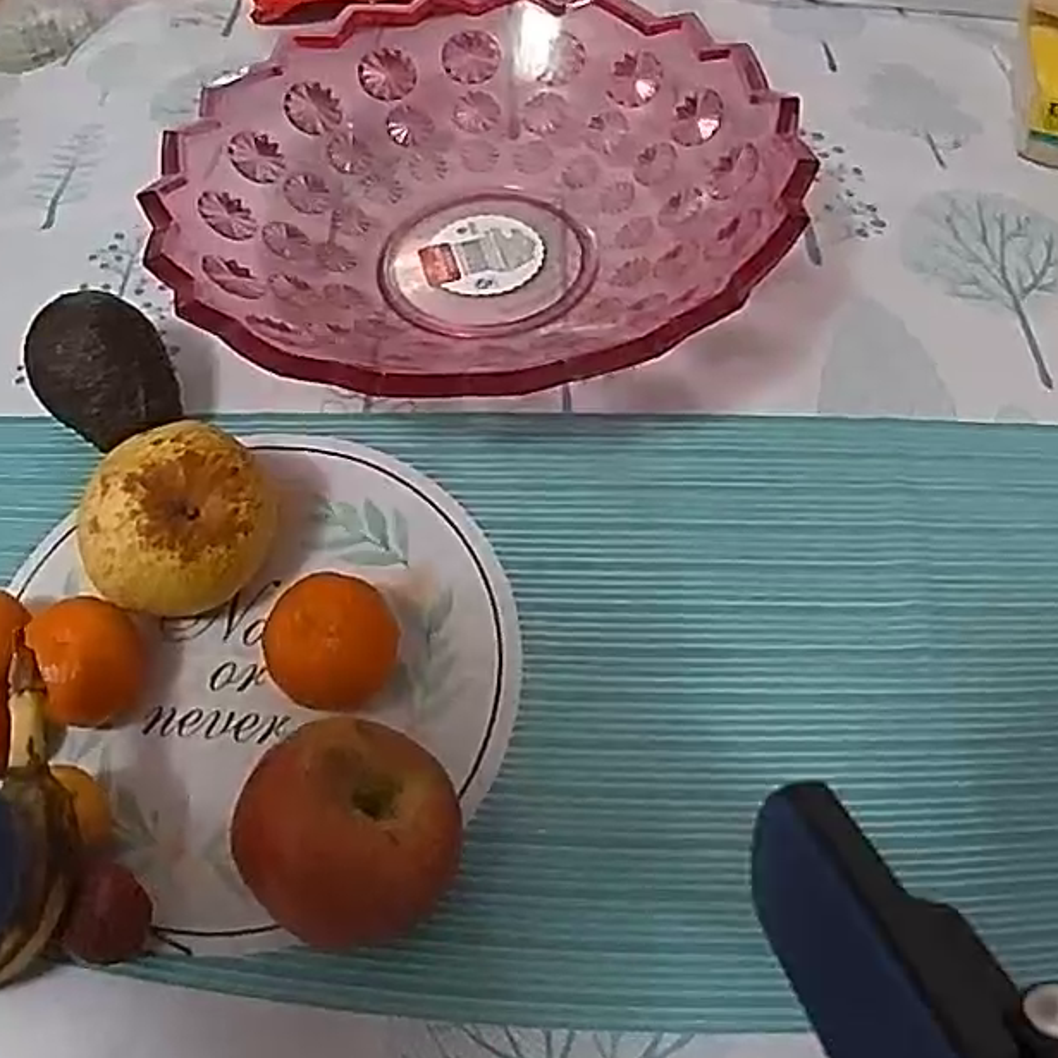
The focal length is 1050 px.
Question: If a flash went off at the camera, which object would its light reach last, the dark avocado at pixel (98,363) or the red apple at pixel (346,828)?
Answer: the dark avocado

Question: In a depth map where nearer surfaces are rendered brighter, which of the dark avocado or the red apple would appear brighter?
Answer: the red apple

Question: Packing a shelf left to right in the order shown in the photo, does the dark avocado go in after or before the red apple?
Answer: before

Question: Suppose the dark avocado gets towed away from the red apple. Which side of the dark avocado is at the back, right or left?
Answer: right

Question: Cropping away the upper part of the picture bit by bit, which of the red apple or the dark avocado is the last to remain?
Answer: the red apple

